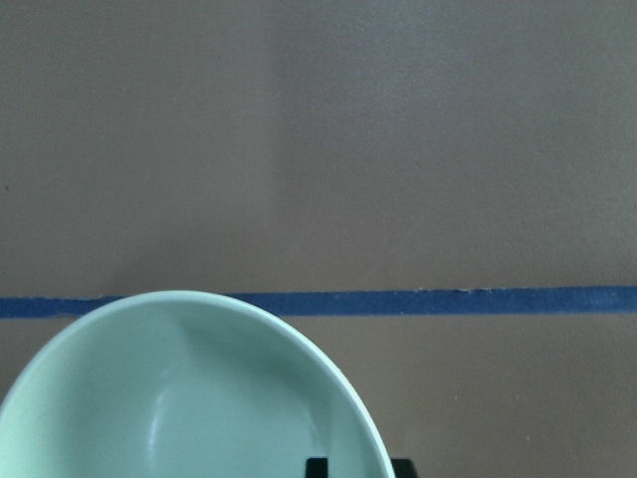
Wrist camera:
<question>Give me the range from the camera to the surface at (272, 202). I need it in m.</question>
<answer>around 0.197 m</answer>
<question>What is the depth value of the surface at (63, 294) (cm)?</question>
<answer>around 21.0 cm</answer>
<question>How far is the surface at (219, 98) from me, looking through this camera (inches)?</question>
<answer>around 8.1 in</answer>
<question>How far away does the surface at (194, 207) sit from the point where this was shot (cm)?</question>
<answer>around 20.3 cm</answer>
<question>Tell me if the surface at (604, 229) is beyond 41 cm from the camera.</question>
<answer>no</answer>
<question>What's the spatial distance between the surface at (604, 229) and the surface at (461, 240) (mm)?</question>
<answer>around 53 mm</answer>
